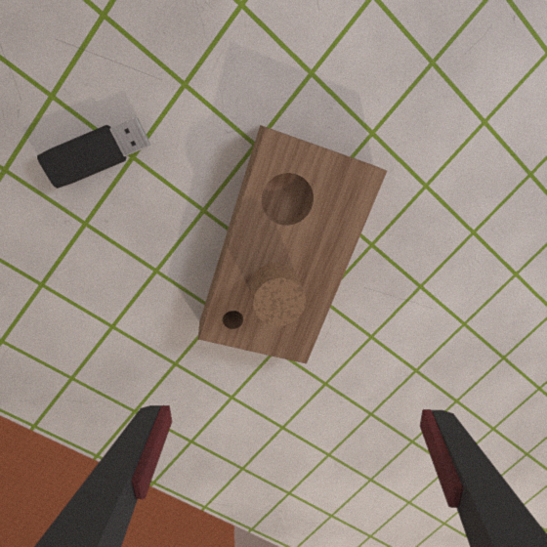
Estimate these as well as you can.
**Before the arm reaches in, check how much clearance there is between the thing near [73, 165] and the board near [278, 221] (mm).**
42 millimeters

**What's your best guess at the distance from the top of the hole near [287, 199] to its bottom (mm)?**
8 millimeters

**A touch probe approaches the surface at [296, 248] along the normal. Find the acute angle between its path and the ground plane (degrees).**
90°

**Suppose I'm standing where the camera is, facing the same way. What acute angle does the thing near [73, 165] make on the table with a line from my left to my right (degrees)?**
21°

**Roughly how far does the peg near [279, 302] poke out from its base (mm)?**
18 millimeters

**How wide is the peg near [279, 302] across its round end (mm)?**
22 millimeters

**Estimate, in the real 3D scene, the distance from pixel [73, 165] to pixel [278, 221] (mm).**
89 millimeters

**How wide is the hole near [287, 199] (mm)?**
23 millimeters

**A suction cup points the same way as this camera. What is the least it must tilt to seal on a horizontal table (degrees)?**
23°

